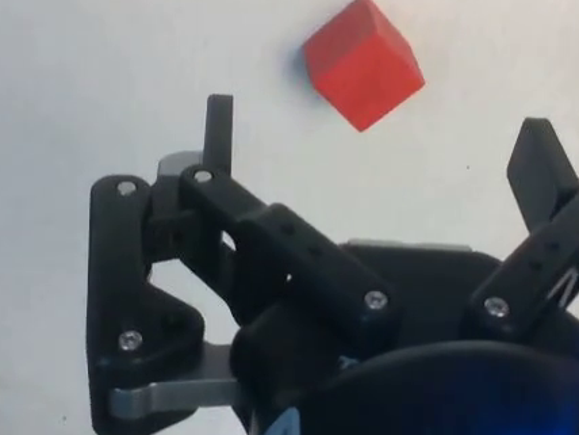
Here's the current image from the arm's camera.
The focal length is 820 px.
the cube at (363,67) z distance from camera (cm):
48
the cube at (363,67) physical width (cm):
6
